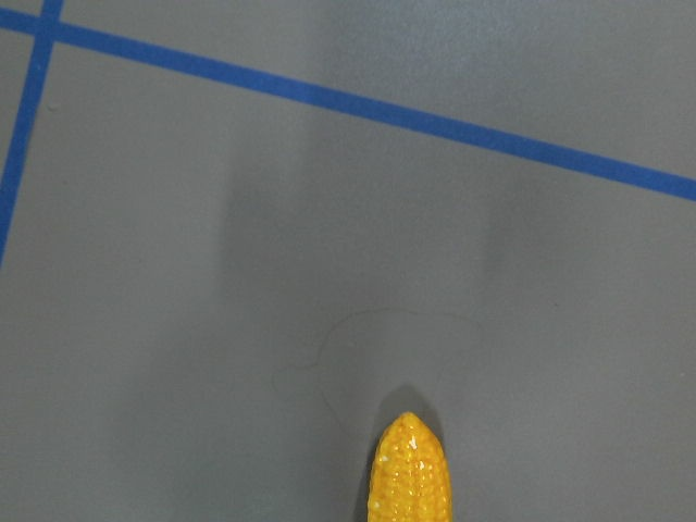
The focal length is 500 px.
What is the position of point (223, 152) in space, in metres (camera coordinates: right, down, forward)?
(-0.062, -0.053, 0.250)

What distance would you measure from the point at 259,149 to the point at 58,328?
13.8 centimetres

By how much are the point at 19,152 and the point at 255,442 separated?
189 millimetres

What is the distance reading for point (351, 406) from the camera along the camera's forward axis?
255 mm

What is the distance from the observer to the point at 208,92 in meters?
0.248

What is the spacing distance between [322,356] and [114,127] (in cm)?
15.5

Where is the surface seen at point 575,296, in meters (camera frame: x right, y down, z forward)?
(0.113, 0.018, 0.249)

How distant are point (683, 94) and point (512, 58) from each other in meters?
0.084

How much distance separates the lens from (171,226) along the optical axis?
0.828ft

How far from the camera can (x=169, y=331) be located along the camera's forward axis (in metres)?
0.255

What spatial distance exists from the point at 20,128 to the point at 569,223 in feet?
0.912

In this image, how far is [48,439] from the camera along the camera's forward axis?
260mm

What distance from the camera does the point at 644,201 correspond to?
0.245m

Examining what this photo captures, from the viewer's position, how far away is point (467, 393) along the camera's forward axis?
253 millimetres

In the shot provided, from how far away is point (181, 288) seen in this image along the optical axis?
0.254 m

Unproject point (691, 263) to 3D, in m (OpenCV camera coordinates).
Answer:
(0.169, 0.002, 0.246)

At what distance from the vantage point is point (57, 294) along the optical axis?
0.839ft

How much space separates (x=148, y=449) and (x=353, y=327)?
0.124 m
